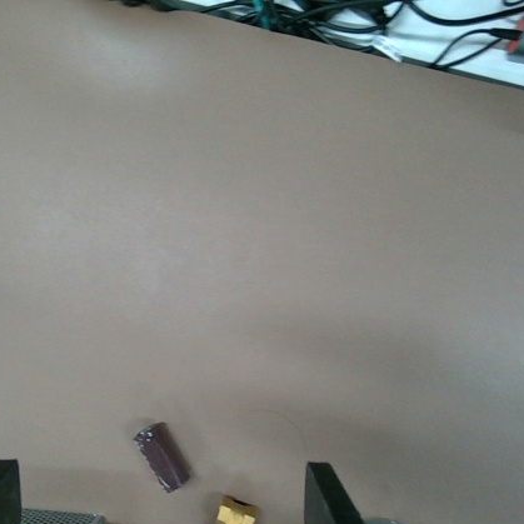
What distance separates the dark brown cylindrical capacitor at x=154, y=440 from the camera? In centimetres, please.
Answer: 46.7 cm
